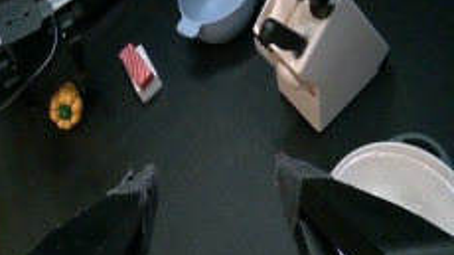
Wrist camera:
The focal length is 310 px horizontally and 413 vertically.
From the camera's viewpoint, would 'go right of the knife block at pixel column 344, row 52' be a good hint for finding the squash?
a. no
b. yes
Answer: a. no
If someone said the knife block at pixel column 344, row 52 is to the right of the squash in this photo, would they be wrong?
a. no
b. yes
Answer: a. no
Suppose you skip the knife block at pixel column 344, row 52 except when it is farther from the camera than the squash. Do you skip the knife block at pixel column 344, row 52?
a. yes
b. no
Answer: a. yes
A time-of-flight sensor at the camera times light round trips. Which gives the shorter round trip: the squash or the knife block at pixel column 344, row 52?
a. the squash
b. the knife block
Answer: b. the knife block
